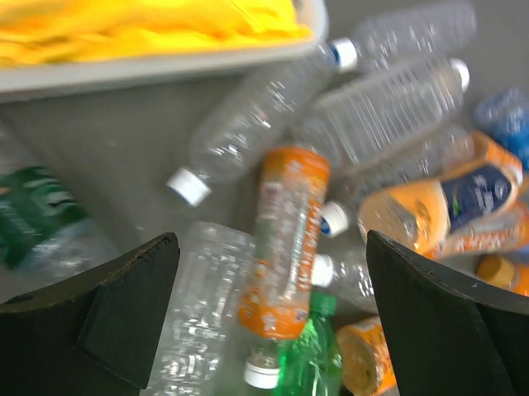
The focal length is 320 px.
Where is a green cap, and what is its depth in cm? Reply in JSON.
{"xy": [322, 303], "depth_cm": 30.8}
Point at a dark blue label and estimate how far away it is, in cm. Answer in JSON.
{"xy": [476, 194], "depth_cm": 29.9}
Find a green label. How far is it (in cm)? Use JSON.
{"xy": [37, 206], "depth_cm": 22.7}
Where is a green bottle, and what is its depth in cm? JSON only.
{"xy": [311, 362], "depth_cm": 28.8}
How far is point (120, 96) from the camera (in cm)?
31.0
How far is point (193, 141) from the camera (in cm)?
30.0
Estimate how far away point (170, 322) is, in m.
0.26
